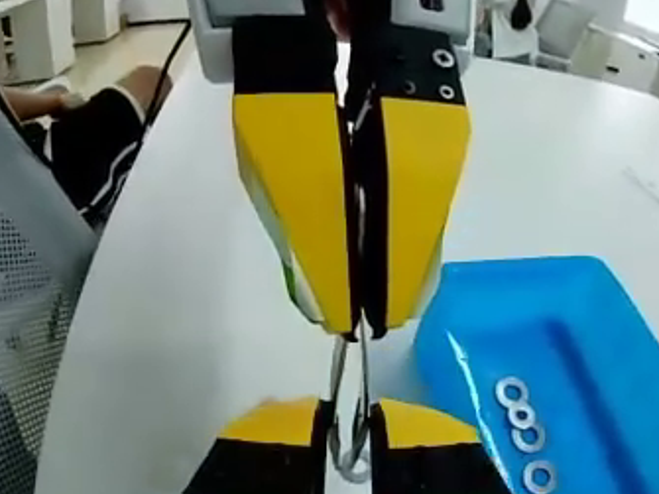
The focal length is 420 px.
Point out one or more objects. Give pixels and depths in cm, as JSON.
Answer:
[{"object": "container", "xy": [616, 384], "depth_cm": 18.5}]

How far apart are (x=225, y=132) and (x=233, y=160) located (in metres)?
0.059

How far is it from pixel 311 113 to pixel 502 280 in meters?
0.169

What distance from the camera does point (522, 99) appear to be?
23.18 inches

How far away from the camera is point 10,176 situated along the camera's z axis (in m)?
0.206

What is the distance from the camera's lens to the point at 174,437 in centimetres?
17.2

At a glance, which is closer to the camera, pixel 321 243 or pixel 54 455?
pixel 321 243

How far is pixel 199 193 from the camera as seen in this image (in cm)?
32.0

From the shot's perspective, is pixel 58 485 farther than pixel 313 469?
Yes

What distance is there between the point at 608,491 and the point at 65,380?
28.9 centimetres

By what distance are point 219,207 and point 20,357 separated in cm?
18.3

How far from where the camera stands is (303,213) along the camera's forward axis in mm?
78

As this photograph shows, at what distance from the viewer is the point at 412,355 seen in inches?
8.76

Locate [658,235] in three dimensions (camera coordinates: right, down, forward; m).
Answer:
(0.339, -0.005, 0.333)

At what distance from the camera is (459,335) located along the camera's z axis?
22.6cm

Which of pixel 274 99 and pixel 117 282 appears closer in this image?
pixel 274 99

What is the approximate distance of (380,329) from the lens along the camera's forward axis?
0.082m

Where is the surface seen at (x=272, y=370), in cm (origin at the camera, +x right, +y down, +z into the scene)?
(-3.0, 6.4, 20.8)
